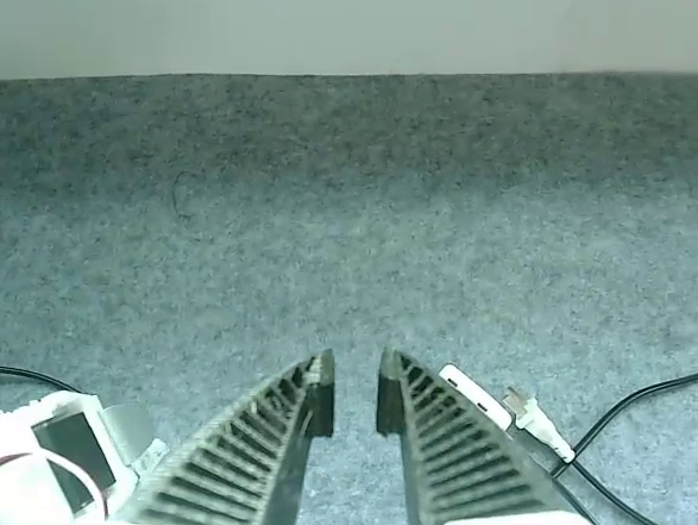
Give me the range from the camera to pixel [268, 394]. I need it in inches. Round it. around 4 inches
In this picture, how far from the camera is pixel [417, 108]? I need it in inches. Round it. around 16 inches
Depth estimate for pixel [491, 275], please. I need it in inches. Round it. around 14 inches
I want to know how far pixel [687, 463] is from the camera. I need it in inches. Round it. around 12 inches
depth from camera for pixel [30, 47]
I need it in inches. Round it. around 15 inches
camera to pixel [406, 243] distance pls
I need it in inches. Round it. around 14 inches
